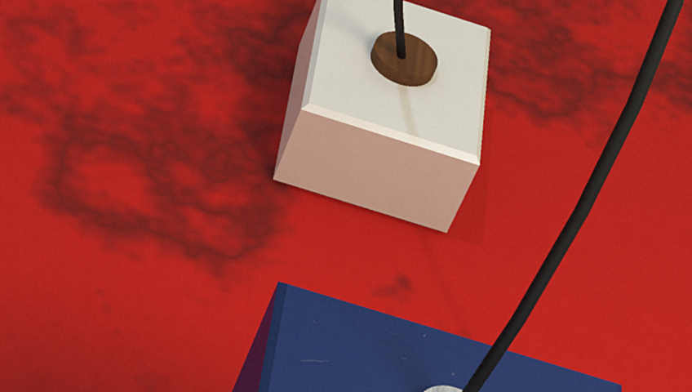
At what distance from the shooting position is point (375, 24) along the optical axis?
0.763 m

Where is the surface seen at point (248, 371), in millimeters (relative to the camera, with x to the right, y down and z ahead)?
(-24, 43, 518)

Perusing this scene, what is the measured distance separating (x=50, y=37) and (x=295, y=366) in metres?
0.302

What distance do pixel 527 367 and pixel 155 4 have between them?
1.058ft

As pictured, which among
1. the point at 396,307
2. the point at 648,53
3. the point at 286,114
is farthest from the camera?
the point at 286,114

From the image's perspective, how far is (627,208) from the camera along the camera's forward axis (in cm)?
79.5

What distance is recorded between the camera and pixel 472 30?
779mm

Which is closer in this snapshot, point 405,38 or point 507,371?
point 507,371

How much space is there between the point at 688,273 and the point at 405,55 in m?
0.136

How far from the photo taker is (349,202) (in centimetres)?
74.5

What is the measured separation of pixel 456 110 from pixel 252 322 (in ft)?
0.369

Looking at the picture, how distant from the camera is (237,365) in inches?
26.58

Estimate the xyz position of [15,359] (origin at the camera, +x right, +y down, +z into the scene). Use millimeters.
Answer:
(-102, 51, 648)

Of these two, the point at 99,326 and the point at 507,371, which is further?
the point at 99,326

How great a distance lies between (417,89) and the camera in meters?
0.744

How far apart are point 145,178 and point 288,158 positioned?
0.051 metres

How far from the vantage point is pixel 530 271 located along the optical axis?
0.752 metres

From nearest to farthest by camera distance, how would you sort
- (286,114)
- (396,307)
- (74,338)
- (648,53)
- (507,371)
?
1. (648,53)
2. (507,371)
3. (74,338)
4. (396,307)
5. (286,114)

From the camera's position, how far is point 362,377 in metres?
0.497

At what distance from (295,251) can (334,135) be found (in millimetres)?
43

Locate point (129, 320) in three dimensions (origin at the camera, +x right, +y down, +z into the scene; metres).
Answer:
(-0.070, 0.040, 0.675)

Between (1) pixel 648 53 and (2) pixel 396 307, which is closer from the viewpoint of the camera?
(1) pixel 648 53

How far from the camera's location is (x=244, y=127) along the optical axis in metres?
0.759
